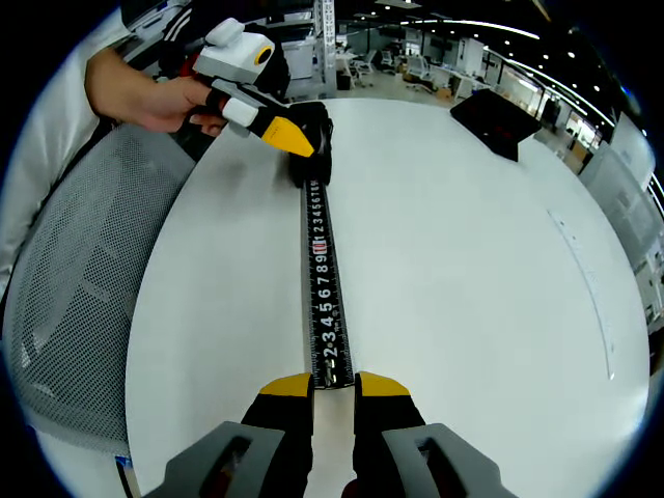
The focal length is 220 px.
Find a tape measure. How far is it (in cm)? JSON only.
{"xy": [328, 337], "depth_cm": 12.6}
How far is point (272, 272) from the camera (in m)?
0.176
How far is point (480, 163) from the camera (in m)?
0.281
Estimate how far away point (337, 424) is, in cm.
11.2
